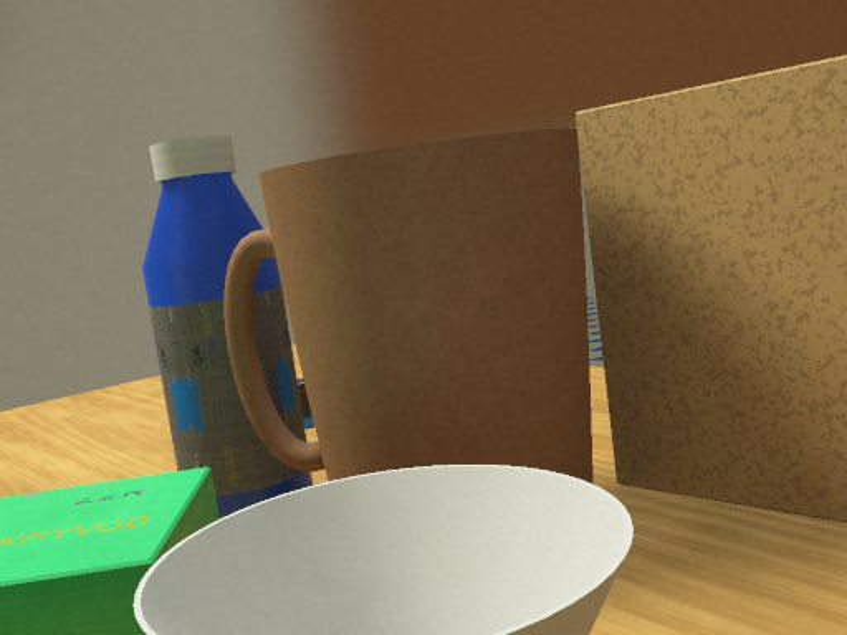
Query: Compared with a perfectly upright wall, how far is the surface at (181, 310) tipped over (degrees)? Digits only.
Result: 1
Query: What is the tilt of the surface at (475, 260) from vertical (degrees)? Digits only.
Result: 3
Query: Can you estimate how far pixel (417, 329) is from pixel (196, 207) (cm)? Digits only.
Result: 12.1
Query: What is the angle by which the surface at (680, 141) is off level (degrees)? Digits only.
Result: 90
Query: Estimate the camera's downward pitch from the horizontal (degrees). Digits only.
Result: 7
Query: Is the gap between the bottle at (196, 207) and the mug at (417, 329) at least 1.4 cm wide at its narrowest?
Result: No.
